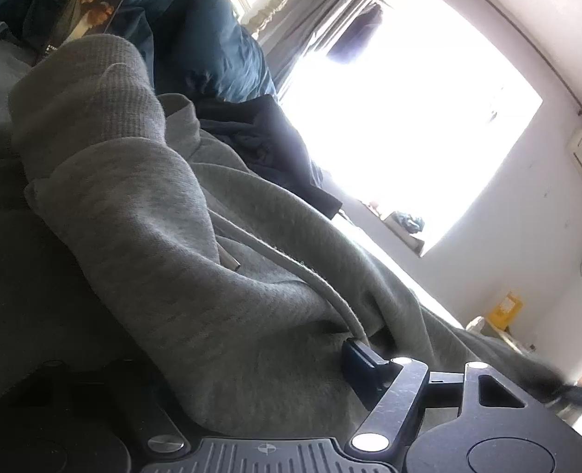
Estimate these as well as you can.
Tell me the distance from the camera to the printed card at (86, 9).
1) 0.32 m
2) 0.52 m
3) 0.20 m

1

which one is more distant pixel (493, 189) or pixel (282, 139)
1) pixel (493, 189)
2) pixel (282, 139)

1

Pixel (494, 10) is less than 1 m from camera, true?
1) Yes
2) No

2

Camera-to-pixel (403, 255) range?
1) 1.18 m
2) 4.83 m
3) 2.39 m

3

Calculate the distance from pixel (409, 388) to the printed card at (86, 9).
1) 0.30 m
2) 0.50 m
3) 0.86 m
4) 0.17 m

2

How far does the camera sit from pixel (409, 388)?
1) 0.08 m
2) 0.13 m

1

If you stretched a string from pixel (335, 27) straight to pixel (319, 21), how long would it be?
1) 0.03 m
2) 0.09 m
3) 0.06 m
4) 0.15 m

4

